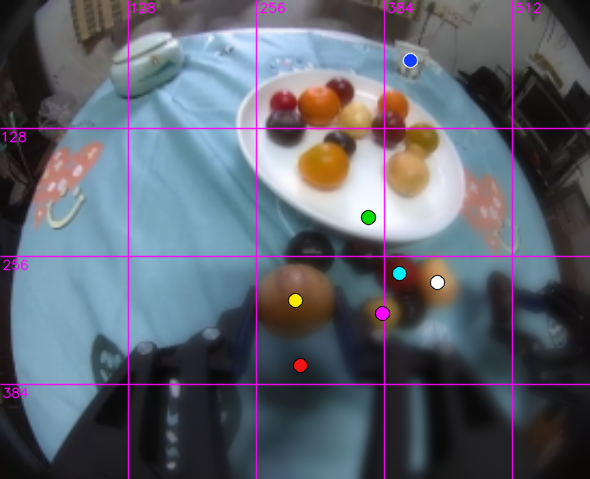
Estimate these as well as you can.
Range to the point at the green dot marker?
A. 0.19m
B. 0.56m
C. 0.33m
A. 0.19m
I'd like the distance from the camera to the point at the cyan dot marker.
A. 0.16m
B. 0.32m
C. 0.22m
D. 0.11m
A. 0.16m
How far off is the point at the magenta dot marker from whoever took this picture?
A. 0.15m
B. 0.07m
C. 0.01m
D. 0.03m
A. 0.15m
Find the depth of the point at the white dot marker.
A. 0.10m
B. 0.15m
B. 0.15m
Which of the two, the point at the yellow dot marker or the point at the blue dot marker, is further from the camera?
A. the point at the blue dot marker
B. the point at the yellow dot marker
A. the point at the blue dot marker
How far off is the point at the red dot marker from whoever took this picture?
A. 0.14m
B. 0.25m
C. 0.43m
A. 0.14m
